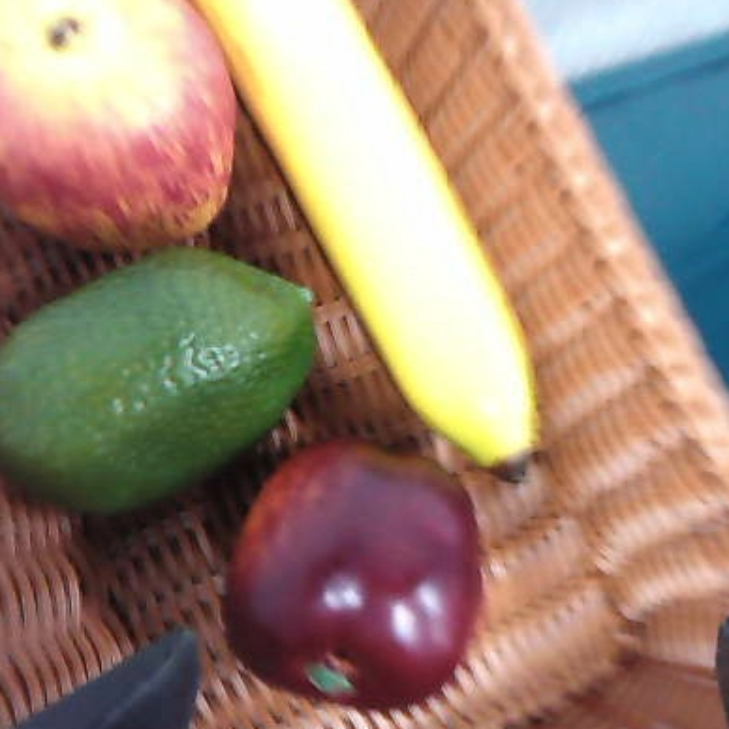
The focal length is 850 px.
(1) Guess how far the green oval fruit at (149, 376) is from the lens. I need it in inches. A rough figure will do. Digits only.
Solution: 8
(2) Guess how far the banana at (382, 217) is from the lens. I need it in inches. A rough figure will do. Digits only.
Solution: 9
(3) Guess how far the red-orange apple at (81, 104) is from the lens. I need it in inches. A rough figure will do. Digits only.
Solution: 8
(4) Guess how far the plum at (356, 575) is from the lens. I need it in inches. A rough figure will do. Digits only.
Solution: 7
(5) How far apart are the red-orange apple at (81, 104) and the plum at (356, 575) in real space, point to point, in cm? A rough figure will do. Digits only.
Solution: 12
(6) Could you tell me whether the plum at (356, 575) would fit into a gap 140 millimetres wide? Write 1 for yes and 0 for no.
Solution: 1
